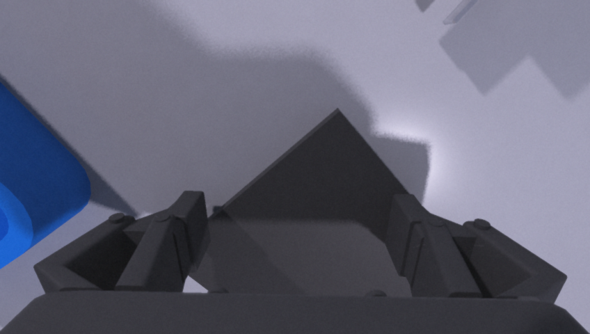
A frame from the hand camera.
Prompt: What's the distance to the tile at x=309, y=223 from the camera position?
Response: Roughly 120 mm.

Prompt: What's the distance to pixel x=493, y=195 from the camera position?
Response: Roughly 120 mm.

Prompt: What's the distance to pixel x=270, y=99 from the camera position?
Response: Roughly 106 mm.

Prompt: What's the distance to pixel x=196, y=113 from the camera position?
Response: Roughly 109 mm.

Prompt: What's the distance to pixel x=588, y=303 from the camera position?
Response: Roughly 143 mm.

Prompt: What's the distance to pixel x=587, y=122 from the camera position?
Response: Roughly 107 mm.

